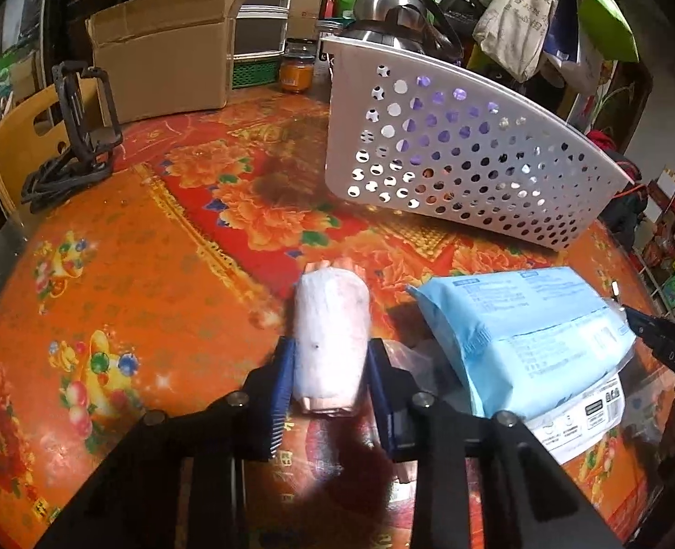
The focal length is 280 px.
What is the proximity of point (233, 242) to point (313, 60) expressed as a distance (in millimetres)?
408

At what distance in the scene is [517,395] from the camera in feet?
0.28

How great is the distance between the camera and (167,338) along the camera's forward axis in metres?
0.13

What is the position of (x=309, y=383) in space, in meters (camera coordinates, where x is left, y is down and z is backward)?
(0.011, 0.044, -0.108)

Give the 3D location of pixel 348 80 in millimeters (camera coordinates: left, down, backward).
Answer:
(-7, -110, -133)

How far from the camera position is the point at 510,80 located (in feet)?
2.13

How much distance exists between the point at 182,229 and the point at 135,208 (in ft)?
0.19

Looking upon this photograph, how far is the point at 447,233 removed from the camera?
0.22 meters

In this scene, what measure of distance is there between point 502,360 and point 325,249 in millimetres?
128

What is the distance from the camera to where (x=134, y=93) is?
259 mm

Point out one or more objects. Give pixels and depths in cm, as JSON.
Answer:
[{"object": "blue pack", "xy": [520, 331], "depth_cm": 11.0}, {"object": "white basket", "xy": [465, 162], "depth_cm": 16.6}, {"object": "white roll", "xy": [330, 322], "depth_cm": 11.9}, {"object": "table", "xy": [154, 267], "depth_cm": 15.3}]

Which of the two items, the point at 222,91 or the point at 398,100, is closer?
the point at 398,100

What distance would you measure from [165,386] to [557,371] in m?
0.18

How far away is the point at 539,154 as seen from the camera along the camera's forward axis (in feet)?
0.48

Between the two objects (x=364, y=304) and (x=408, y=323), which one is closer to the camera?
(x=364, y=304)

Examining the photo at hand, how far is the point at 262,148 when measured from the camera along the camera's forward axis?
266mm

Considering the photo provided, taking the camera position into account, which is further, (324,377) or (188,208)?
(188,208)

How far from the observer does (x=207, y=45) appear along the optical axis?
0.808 feet
